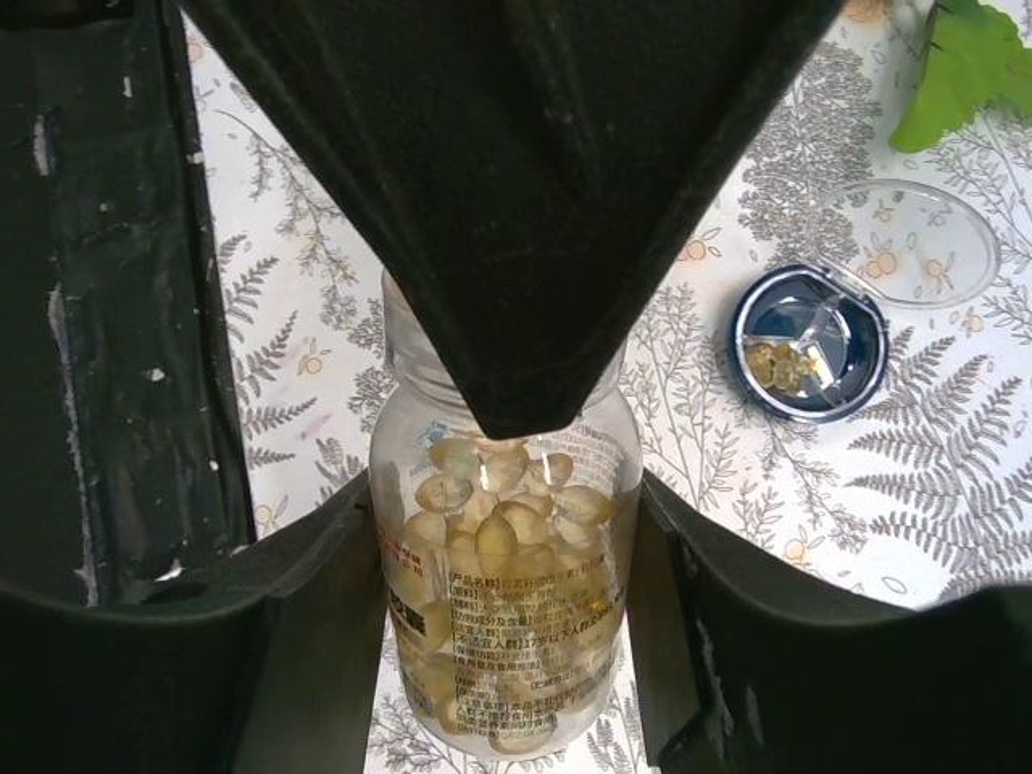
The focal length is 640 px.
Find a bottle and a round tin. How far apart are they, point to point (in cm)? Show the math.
Bottle: at (507, 536), depth ≈ 10.1 cm
Round tin: at (894, 242), depth ≈ 31.1 cm
Difference across the image ≈ 21.3 cm
Depth difference = 31.1 - 10.1 = 21.0 cm
Total distance = sqrt(difference across the image^2 + depth difference^2) = sqrt(21.3^2 + 21.0^2) = 29.9 cm
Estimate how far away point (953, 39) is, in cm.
28.8
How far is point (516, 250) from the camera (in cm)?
6.7
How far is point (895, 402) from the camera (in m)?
0.302
